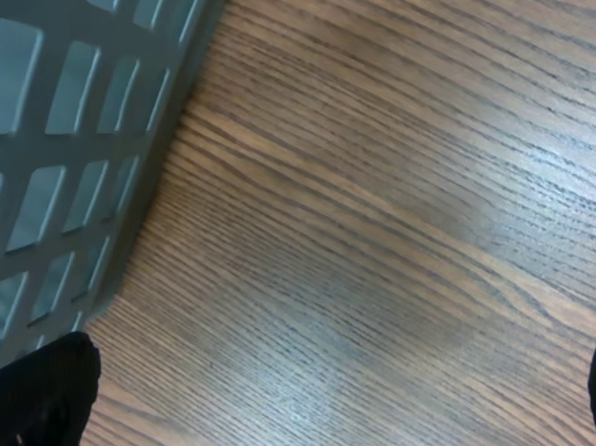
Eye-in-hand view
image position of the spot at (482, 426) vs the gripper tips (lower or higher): Lower
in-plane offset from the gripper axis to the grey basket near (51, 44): Left: 7.8 cm, up: 5.8 cm
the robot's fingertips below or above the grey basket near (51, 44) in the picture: Below
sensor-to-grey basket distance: 12.2 cm
